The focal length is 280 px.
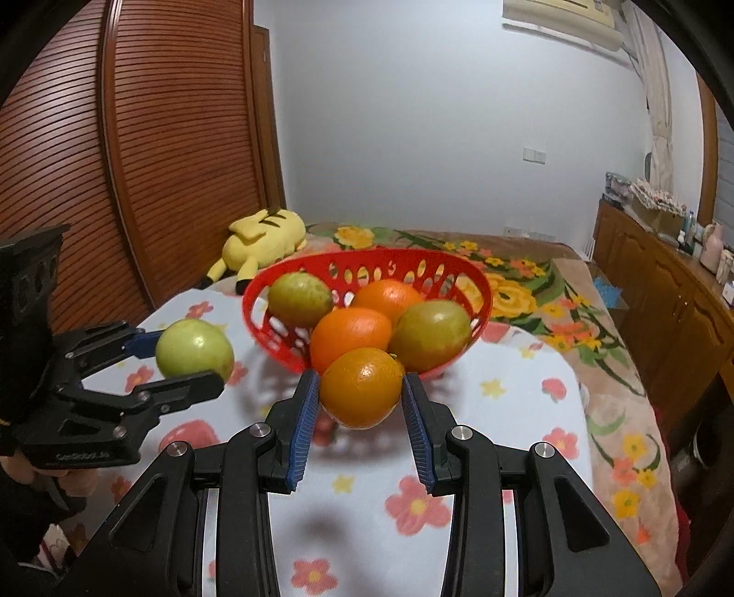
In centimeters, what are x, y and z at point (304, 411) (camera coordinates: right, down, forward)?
(-1.9, 3.7, 9.3)

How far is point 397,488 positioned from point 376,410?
0.479 feet

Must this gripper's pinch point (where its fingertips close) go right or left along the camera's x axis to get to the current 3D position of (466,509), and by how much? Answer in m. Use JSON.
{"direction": "right", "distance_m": 0.023}

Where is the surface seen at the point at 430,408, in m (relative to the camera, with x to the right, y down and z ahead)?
(0.024, 0.036, 0.090)

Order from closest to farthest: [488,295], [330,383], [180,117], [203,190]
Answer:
[330,383]
[488,295]
[180,117]
[203,190]

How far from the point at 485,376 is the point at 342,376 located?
9.56 inches

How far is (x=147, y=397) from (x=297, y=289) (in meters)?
0.186

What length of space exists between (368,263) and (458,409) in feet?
0.725

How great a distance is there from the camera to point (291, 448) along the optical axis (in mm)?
74

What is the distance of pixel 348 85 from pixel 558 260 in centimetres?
178.6

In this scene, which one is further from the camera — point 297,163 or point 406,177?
point 297,163

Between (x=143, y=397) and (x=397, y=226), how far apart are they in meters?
2.204

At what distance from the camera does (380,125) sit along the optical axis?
1734 millimetres

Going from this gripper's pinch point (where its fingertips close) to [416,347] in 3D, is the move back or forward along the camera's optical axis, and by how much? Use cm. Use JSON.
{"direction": "forward", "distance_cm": 8.5}

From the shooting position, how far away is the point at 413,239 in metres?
1.302

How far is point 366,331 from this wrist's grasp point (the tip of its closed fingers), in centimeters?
12.0

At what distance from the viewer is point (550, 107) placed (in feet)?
4.017

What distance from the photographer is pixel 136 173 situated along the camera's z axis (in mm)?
596

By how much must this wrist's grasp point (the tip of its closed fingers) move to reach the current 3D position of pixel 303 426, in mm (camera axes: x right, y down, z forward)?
(-20, 4, -43)

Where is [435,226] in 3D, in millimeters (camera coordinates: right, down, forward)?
(580, -595, 2064)

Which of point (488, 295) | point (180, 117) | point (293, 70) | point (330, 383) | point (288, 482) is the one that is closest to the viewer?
point (288, 482)

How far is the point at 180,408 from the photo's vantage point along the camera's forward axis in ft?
0.398

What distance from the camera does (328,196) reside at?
86.56 inches

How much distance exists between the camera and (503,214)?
181.8 centimetres

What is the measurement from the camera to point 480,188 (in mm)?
1771

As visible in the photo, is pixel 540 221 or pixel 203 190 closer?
pixel 203 190
